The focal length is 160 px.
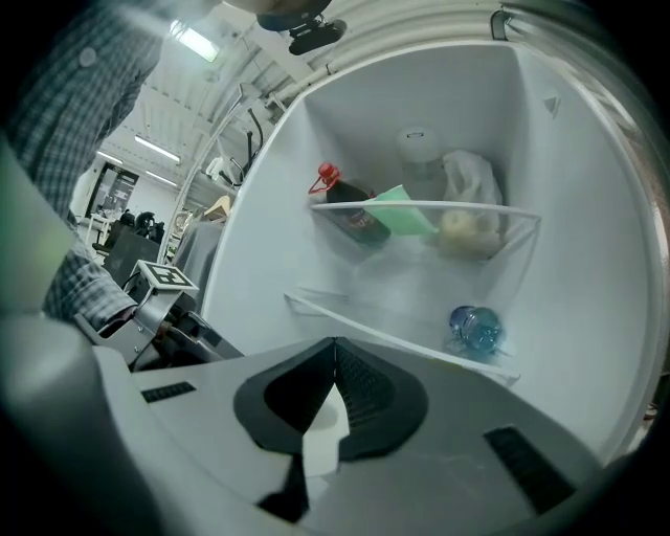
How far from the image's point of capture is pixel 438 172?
337 millimetres

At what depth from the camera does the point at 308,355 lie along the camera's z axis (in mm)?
81

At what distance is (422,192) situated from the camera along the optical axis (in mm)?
401

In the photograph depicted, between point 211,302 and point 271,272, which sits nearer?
point 211,302

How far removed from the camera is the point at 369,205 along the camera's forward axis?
266mm

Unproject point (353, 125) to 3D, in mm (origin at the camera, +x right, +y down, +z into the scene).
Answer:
(37, -322, 294)

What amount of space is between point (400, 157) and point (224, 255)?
44.3 cm

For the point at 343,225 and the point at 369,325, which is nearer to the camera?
the point at 343,225

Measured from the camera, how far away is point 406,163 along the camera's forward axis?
354 millimetres

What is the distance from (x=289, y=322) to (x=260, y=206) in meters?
0.259

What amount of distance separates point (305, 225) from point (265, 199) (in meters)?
0.106

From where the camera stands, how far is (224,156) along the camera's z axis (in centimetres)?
76.6

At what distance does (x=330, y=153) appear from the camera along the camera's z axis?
35.0cm

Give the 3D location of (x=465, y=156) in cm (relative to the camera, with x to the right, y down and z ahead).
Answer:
(27.4, -23.3, 24.5)

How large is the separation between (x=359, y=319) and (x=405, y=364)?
0.463m

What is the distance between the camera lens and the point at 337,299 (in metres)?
0.494

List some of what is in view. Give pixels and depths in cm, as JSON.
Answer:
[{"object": "red-capped bottle", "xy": [362, 225], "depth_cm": 38.5}, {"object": "blue bottle", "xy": [476, 328], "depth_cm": 20.0}]
